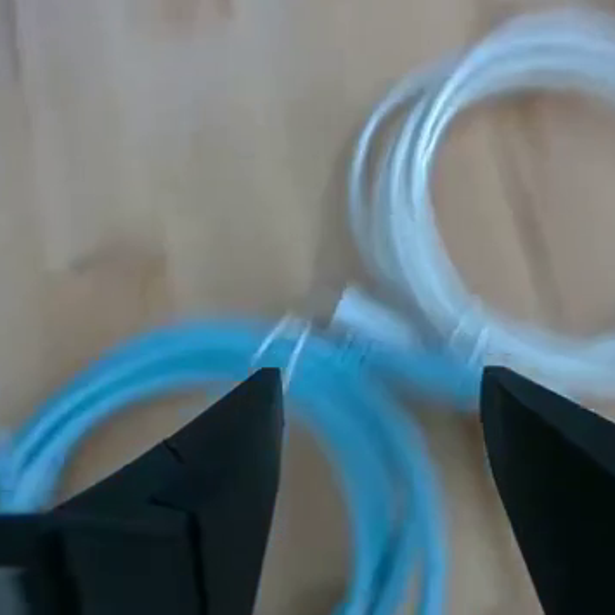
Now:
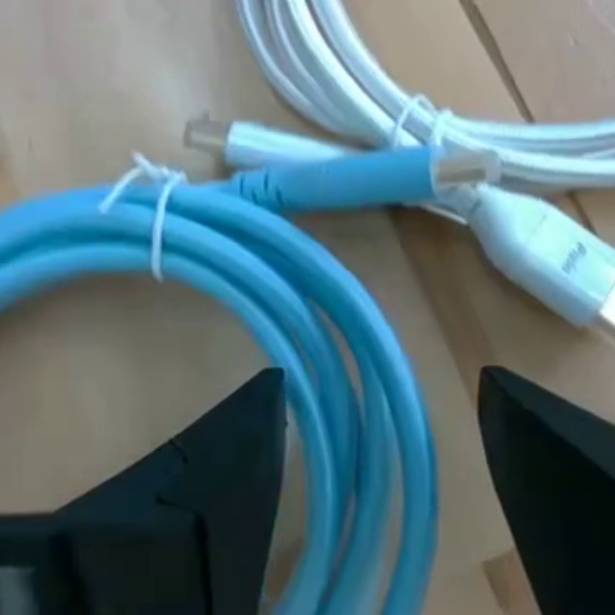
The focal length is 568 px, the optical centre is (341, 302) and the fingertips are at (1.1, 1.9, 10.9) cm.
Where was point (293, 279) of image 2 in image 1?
[369, 428]
